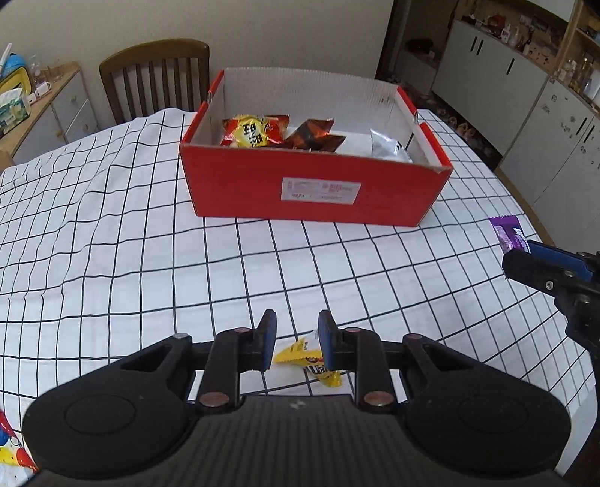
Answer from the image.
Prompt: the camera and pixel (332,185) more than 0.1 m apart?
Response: yes

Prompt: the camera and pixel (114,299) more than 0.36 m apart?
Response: no

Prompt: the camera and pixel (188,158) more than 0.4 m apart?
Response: no

